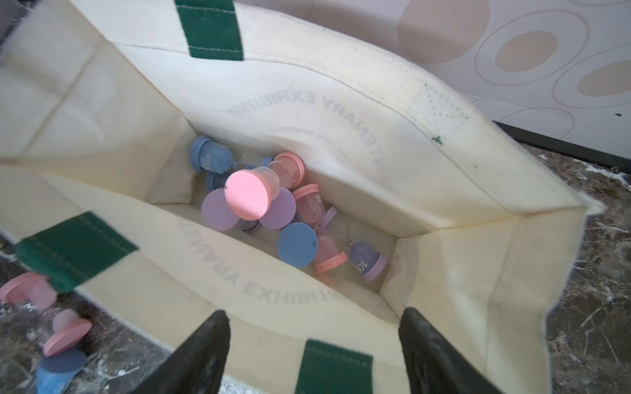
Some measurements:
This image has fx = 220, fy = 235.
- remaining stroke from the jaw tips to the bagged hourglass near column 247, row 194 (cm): 10.9
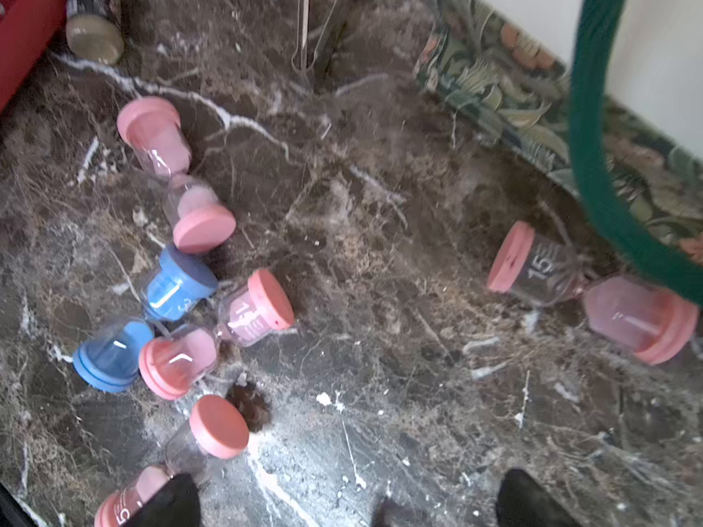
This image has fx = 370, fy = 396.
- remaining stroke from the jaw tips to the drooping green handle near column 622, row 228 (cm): 9.2
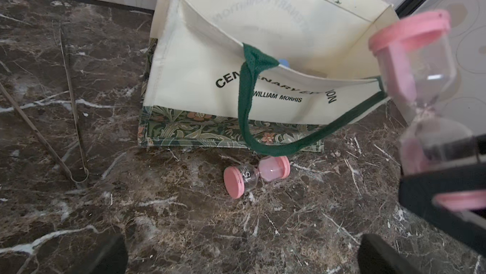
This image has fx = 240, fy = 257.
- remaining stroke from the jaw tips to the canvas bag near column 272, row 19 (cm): 34.8
